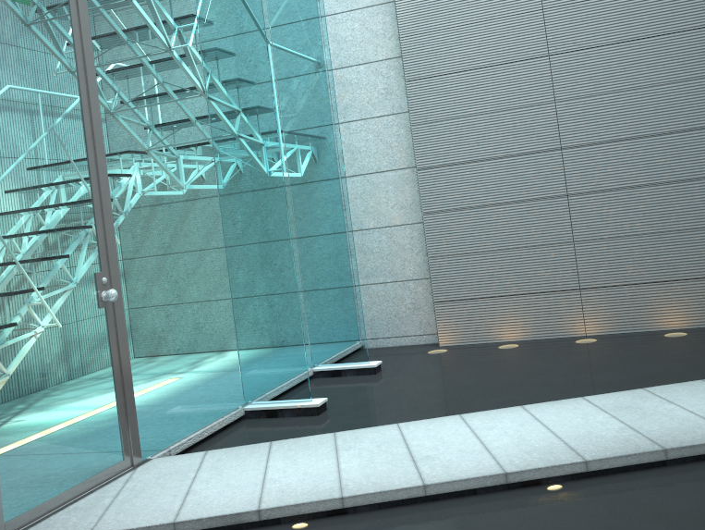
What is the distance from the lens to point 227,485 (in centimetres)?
300

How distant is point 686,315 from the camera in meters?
5.19

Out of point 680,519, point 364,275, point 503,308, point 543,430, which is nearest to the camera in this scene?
point 680,519

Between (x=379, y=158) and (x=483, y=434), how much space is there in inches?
122

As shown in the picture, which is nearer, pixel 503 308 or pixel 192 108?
pixel 192 108

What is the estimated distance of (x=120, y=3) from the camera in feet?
11.8

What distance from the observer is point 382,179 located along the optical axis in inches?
234

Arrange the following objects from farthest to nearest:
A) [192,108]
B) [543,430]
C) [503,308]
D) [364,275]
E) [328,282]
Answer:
[364,275], [503,308], [328,282], [192,108], [543,430]

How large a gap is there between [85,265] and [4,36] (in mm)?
906

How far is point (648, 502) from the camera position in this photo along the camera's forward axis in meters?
2.48

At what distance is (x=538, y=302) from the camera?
18.0ft

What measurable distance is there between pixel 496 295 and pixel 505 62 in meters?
1.57

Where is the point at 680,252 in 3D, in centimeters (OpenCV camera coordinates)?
(207, -8, 516)

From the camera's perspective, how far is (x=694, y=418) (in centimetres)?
306

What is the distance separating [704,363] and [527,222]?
5.28ft

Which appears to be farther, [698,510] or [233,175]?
[233,175]

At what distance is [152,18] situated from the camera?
3839 mm

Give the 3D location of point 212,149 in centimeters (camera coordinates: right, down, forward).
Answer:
(-74, -61, 427)

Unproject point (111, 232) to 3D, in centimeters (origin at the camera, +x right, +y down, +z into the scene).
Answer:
(-99, -13, 339)

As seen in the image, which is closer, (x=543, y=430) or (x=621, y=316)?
(x=543, y=430)

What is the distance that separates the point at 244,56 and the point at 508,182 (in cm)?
214

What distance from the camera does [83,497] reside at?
309 cm

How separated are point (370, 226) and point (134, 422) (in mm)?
2935
